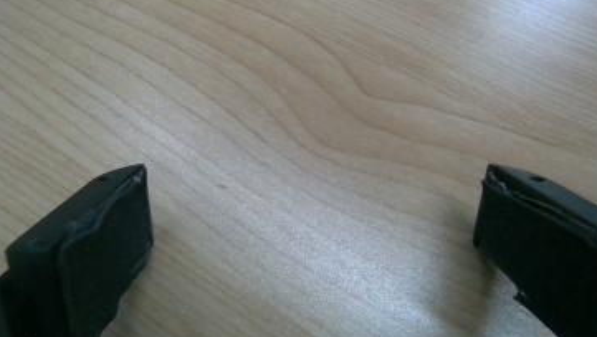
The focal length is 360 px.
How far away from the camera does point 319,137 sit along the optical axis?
115 mm

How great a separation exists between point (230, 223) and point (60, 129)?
2.60 inches

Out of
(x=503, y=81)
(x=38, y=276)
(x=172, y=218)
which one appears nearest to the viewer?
(x=38, y=276)

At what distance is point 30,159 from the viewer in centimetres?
10.8

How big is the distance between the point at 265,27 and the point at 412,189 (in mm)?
80

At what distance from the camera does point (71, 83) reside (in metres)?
0.12

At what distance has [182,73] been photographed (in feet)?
0.41

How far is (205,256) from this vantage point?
0.10 metres

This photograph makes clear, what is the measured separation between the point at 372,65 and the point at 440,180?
0.156ft

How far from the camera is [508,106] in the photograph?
0.403 ft

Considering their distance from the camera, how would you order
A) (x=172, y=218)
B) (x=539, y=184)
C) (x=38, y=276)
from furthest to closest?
(x=172, y=218), (x=539, y=184), (x=38, y=276)

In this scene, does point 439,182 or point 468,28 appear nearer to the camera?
point 439,182

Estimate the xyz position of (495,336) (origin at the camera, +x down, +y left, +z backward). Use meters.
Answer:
(0.042, -0.049, -0.092)

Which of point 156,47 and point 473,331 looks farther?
point 156,47

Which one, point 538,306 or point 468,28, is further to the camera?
point 468,28

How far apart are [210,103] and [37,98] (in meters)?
0.06

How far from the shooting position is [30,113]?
0.12m

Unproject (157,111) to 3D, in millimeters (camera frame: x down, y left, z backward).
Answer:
(-19, 47, -117)

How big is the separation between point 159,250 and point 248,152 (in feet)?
0.13

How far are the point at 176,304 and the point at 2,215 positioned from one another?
5.9cm

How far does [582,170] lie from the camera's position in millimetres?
114

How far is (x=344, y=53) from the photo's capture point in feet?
0.43

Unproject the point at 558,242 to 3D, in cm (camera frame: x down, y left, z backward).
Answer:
(1.3, -4.6, -6.6)
